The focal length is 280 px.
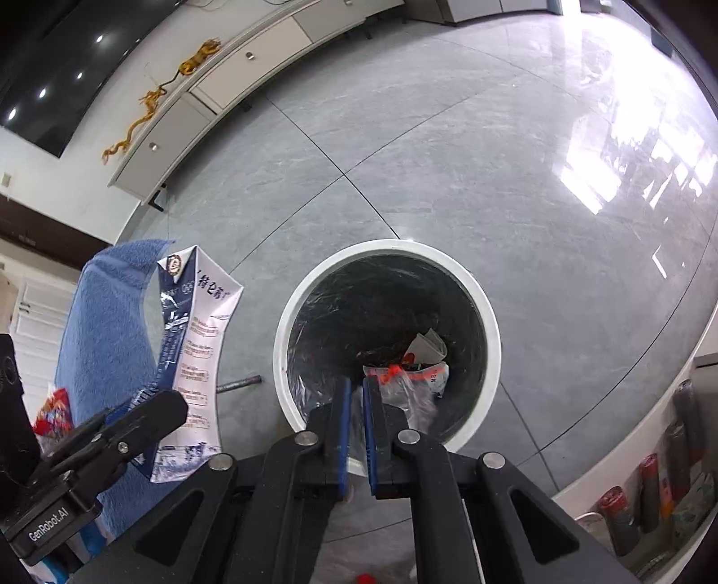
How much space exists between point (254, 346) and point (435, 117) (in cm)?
83.1

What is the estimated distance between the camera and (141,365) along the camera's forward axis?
0.836ft

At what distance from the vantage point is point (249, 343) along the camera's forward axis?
0.698 meters

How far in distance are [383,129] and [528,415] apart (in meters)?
0.830

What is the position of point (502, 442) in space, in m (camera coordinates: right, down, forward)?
(0.270, 0.235, 0.412)

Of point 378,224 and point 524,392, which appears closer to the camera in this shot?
point 524,392

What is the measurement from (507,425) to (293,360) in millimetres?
391

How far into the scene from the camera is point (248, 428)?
0.639m

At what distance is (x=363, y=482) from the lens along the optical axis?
0.493 metres

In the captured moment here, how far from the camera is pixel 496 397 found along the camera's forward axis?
43.9cm

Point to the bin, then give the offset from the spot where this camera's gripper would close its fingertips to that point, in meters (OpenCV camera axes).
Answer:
(485,306), offset (0.124, -0.043, 0.116)

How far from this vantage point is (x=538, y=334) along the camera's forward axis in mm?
431

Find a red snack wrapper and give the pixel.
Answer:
(54,411)

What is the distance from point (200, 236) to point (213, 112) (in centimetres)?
69.6

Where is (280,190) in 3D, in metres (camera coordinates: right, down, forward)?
(-0.240, -0.394, 0.803)

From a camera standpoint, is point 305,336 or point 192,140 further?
point 192,140

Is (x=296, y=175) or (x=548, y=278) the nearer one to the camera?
(x=548, y=278)

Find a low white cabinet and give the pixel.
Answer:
[216,77]

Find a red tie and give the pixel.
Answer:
(394, 370)

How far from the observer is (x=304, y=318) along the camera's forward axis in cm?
34.3

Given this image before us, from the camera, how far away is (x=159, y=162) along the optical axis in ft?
3.286
